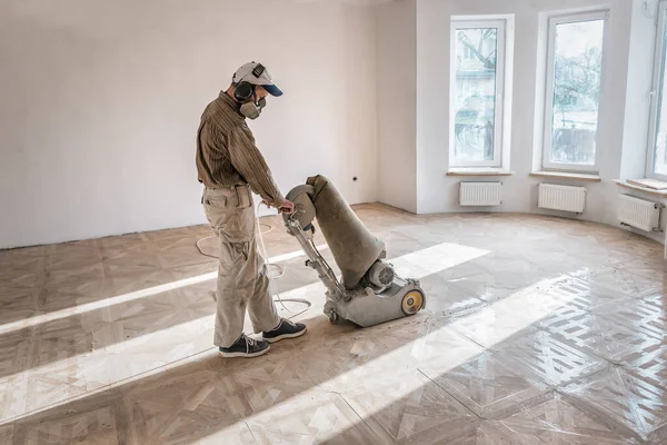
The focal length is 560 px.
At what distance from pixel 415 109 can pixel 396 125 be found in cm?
44

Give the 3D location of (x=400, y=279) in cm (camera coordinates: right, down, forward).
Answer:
(43, 37, 359)

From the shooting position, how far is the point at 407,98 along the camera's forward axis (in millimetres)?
6402

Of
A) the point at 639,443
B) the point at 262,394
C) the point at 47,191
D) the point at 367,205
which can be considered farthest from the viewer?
the point at 367,205

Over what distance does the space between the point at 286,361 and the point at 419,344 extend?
2.52 feet

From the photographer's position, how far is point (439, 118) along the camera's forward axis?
20.7ft

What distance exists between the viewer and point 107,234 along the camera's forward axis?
5.99 meters

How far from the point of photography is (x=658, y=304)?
3.64 m

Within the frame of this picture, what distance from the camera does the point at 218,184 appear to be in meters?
2.87

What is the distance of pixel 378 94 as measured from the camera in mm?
6980

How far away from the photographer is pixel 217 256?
5.06 m

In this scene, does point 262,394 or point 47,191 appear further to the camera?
point 47,191

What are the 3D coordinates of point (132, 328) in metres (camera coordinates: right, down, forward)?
(-1.29, 0.68, 3.59)

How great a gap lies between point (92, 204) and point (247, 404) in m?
4.02

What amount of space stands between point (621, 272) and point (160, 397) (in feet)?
11.4

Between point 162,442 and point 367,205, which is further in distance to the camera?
point 367,205

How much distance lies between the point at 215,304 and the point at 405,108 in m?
3.59

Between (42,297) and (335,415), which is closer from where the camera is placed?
(335,415)

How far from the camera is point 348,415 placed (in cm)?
251

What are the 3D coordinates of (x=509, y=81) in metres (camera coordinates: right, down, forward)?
(1.99, -1.59, 6.29)

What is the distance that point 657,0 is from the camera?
5172mm

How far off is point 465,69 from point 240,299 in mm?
4502

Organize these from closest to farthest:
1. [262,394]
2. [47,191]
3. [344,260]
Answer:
[262,394] → [344,260] → [47,191]
